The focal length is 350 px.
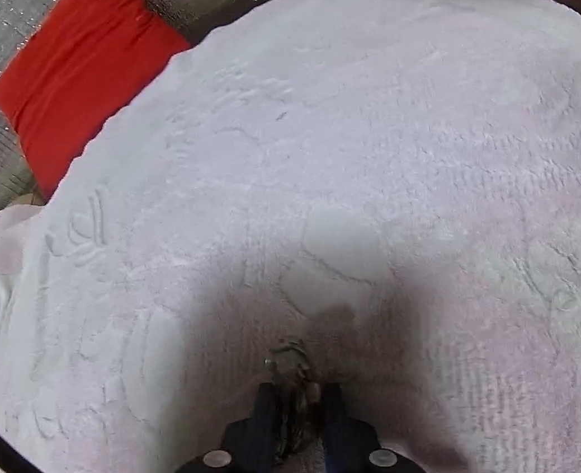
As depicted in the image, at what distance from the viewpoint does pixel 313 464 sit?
0.09 metres

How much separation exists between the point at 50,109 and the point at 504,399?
2.501ft

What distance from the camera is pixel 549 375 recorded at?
0.07 metres

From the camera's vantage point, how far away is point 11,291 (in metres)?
0.38

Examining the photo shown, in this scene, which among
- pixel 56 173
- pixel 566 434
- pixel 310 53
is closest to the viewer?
pixel 566 434

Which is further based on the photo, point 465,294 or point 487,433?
point 465,294

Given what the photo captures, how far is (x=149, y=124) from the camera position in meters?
0.32

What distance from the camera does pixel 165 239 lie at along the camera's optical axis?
18.9 cm

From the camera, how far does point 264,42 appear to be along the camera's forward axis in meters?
0.29

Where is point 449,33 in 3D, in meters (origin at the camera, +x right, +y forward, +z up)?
(0.099, 0.178, 0.137)

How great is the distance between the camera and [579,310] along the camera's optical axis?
7.8 centimetres

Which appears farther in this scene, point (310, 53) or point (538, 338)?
point (310, 53)

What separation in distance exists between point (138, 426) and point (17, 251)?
1.564ft

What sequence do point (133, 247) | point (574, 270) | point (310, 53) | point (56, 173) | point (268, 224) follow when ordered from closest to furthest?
1. point (574, 270)
2. point (268, 224)
3. point (133, 247)
4. point (310, 53)
5. point (56, 173)

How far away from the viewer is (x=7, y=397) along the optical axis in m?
0.23

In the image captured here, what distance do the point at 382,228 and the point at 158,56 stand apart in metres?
0.57

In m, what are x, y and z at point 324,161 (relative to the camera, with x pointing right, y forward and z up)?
(0.016, 0.161, 0.036)

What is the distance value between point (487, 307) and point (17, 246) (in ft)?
2.00

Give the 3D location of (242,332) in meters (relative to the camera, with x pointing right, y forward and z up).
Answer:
(-0.019, 0.133, -0.038)

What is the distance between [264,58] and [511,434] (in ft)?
0.96

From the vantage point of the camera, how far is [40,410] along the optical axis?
0.594ft

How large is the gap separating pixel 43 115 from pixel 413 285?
729 mm

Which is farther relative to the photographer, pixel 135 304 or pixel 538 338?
pixel 135 304
